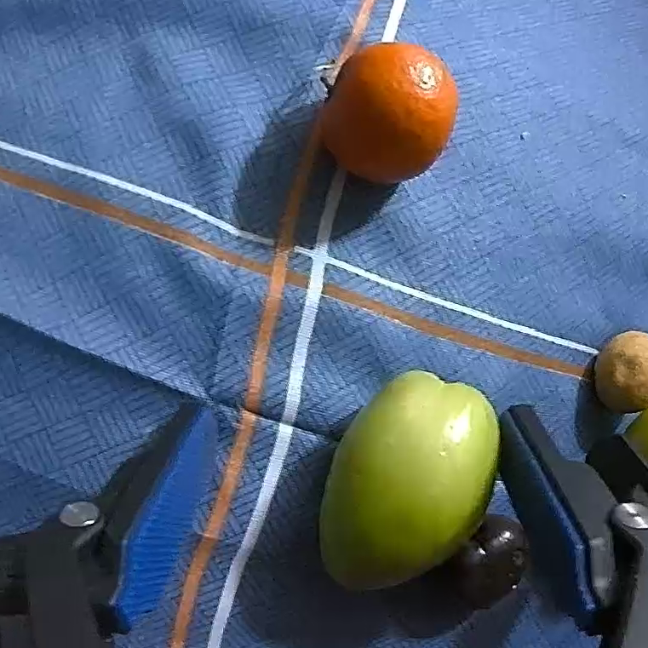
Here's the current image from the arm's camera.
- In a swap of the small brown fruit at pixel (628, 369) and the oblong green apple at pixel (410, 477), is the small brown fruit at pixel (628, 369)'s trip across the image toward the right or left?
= left
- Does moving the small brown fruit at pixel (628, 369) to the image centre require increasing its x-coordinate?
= no
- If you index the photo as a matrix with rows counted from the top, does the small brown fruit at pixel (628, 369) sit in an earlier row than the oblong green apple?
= yes
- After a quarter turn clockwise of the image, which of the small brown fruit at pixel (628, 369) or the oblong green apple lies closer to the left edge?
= the oblong green apple
